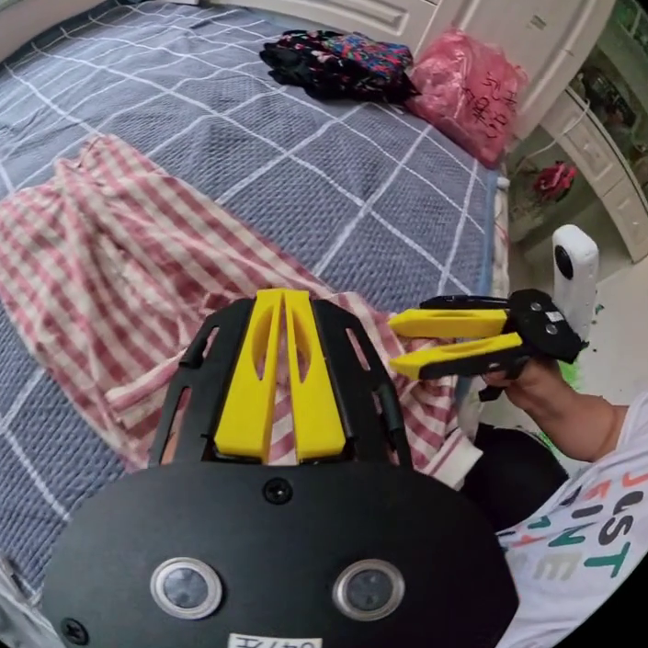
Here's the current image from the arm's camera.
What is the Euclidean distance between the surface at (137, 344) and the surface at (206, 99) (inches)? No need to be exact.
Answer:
18 in
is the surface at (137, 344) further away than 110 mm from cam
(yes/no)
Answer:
yes
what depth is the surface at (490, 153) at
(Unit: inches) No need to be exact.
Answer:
21 in
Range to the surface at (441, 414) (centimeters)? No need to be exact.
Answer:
26 cm
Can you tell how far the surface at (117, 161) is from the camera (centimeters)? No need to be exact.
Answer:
23 cm
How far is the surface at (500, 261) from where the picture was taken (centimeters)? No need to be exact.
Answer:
45 cm
